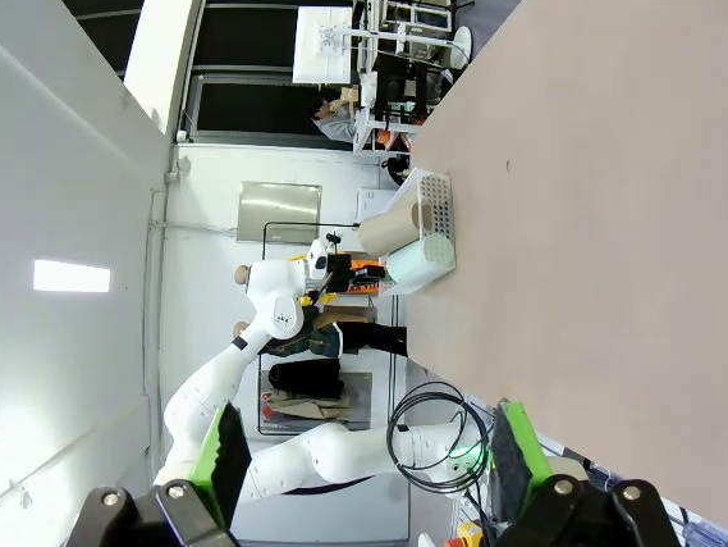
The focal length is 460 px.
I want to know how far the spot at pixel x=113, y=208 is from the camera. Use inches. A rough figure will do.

about 123 in

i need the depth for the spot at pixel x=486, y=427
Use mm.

about 983 mm

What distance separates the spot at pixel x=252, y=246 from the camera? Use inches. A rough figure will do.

about 173 in

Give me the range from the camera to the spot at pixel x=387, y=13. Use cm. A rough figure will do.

about 313 cm

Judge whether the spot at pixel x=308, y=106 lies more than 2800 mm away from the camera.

yep

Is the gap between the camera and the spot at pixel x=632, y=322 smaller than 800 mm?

yep

